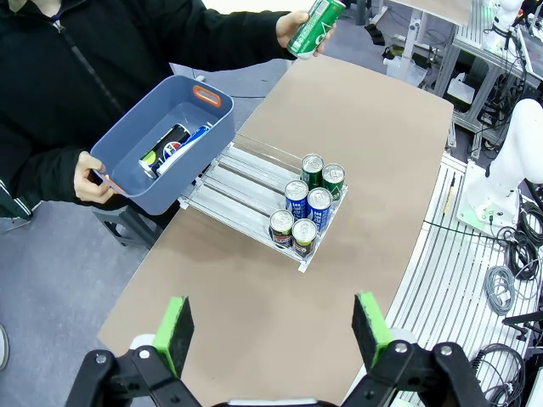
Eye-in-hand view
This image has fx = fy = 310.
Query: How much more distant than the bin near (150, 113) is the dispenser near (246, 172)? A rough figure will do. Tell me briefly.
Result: Around 186 mm, I think.
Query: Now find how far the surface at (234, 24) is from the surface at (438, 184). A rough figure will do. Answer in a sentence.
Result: It's about 801 mm.
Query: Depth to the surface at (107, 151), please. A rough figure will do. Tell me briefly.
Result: Roughly 599 mm.
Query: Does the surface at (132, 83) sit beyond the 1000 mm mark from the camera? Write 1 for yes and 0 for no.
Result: 0
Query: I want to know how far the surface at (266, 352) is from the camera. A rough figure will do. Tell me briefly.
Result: Roughly 630 mm.
